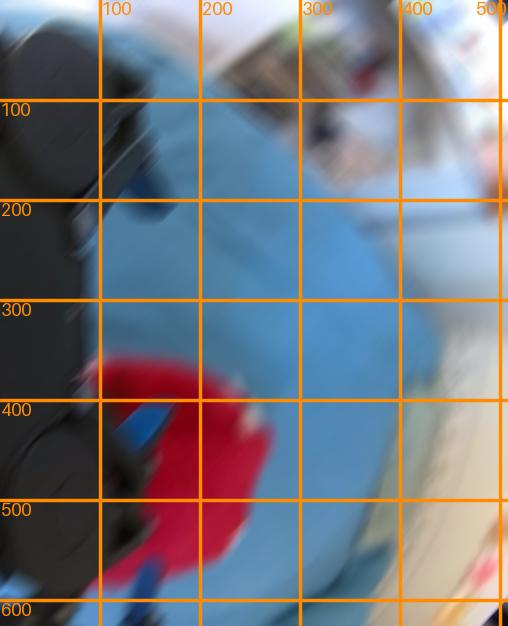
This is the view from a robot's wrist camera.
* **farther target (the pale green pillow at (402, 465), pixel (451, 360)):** Pixel (451, 360).
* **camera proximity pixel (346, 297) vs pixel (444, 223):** Pixel (346, 297).
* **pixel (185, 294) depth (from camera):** 33.1 cm.
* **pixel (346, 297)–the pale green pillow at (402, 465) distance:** 74.1 cm.
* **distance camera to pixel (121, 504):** 6.8 cm.
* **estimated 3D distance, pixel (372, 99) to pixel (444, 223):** 43.8 cm.
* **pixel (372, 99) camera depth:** 62.7 cm.
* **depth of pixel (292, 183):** 43.4 cm.
